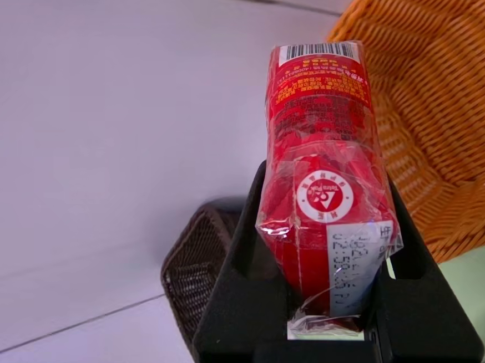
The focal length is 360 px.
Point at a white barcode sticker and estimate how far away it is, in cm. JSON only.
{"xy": [345, 49], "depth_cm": 11.0}
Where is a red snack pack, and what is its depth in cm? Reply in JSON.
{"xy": [328, 224], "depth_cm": 7.4}
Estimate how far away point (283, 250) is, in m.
0.080
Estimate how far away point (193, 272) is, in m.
0.698
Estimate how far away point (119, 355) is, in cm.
77.9
